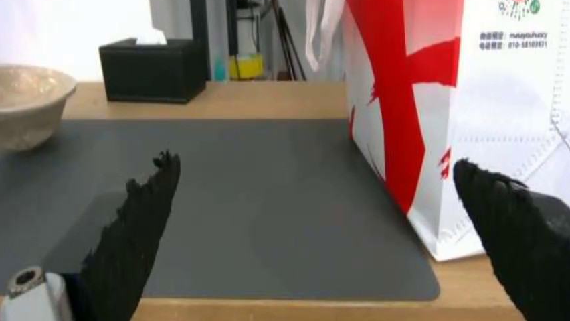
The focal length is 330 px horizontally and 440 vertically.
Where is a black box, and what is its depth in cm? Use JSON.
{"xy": [166, 74], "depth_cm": 71.6}
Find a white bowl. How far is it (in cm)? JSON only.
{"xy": [3, 110], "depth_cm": 44.4}
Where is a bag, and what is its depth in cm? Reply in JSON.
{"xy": [476, 25], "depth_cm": 26.8}
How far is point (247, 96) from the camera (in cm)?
76.8
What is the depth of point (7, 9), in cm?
86.3
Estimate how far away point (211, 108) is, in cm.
70.8
